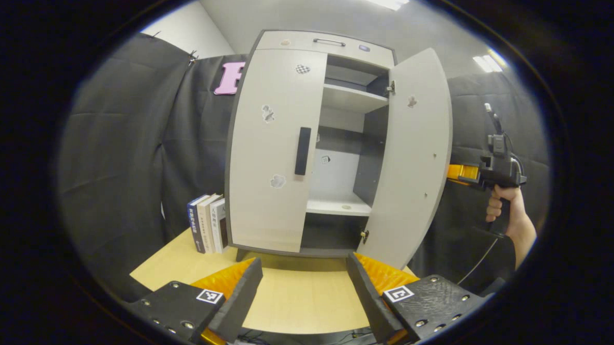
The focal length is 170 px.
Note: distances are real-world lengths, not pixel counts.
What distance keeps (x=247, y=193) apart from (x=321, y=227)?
1.685 feet

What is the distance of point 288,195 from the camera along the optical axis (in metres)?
0.557

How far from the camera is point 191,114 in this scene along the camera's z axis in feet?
3.049

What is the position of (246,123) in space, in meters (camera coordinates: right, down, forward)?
(-0.200, -0.189, 0.505)

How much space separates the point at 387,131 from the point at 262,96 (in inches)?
18.35

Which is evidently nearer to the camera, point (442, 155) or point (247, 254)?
point (442, 155)

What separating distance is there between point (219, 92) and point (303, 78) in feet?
2.805

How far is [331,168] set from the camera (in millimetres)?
850

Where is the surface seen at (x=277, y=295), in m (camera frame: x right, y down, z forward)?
(-0.112, 0.547, 0.470)

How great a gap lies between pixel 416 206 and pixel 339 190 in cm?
54.2

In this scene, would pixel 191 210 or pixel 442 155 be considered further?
pixel 191 210

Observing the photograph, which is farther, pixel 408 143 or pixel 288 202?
pixel 288 202

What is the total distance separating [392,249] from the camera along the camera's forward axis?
40.2 centimetres

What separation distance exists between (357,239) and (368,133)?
594 millimetres

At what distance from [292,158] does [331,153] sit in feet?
1.146

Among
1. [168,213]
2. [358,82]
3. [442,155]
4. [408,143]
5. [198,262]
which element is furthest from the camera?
[168,213]

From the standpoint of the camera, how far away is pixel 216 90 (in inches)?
37.67

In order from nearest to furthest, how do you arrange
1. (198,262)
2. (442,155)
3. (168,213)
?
(442,155)
(198,262)
(168,213)

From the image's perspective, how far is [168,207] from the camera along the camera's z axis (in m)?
0.939

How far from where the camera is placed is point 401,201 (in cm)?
41.7

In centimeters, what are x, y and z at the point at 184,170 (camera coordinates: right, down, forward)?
(-89.1, -2.6, 96.8)

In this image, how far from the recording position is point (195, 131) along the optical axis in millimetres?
960

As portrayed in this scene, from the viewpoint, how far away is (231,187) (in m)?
0.545
